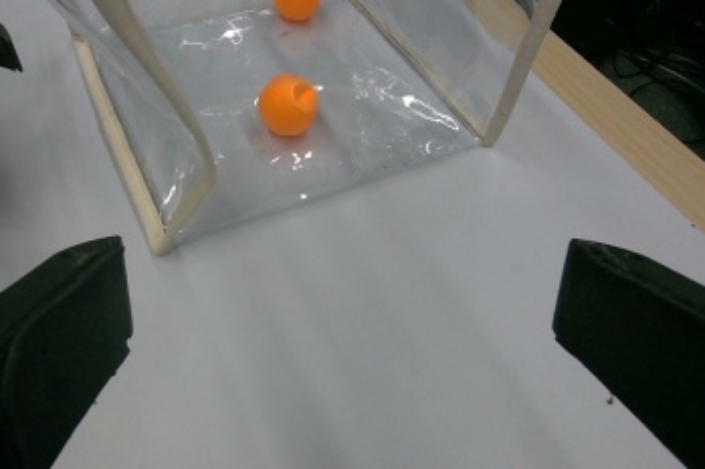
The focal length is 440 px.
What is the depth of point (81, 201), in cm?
26.4
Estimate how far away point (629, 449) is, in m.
0.216
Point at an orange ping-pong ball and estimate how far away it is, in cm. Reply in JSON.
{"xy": [287, 100], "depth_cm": 28.5}
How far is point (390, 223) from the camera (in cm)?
27.5
